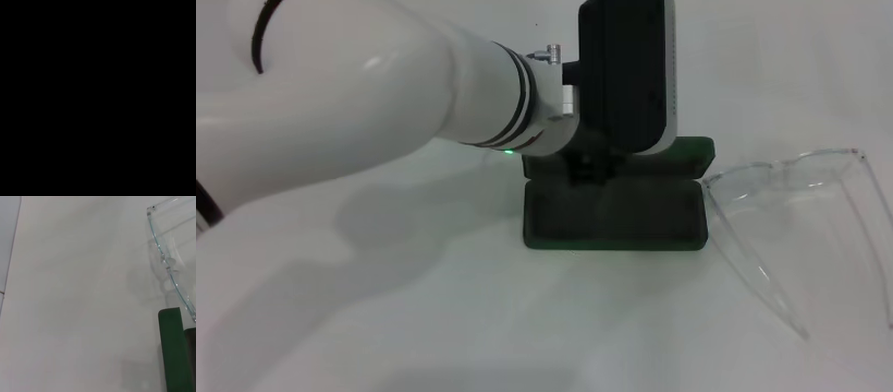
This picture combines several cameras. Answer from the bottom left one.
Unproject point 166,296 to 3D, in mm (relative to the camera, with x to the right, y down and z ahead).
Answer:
(75, 2, 273)

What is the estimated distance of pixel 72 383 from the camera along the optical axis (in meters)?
0.292

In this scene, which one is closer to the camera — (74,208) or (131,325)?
(131,325)

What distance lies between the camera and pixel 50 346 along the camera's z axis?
0.329 m

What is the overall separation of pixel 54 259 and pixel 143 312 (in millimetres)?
179

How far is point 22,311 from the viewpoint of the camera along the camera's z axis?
383 millimetres

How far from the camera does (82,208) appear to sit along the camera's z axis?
15.90 inches

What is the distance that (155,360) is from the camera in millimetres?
254

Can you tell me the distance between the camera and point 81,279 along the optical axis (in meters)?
0.346

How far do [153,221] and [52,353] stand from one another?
21.4 centimetres

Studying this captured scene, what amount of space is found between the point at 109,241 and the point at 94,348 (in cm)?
14.8

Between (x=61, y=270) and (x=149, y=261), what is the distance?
0.455 ft

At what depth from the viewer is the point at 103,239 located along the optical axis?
1.161 ft

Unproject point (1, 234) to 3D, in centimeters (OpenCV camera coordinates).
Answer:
(-16.7, -10.3, 43.4)

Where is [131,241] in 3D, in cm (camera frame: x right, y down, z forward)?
(4.4, -6.9, 32.6)

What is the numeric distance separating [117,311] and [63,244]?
0.158 meters

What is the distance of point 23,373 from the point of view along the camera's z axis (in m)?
0.335

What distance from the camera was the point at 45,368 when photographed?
32.0cm

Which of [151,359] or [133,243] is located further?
[133,243]

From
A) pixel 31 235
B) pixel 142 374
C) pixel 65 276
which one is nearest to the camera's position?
pixel 142 374

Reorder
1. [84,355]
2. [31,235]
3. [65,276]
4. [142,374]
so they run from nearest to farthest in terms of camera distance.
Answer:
[142,374]
[84,355]
[65,276]
[31,235]

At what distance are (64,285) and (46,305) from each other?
40 millimetres

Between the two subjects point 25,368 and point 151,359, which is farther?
point 25,368
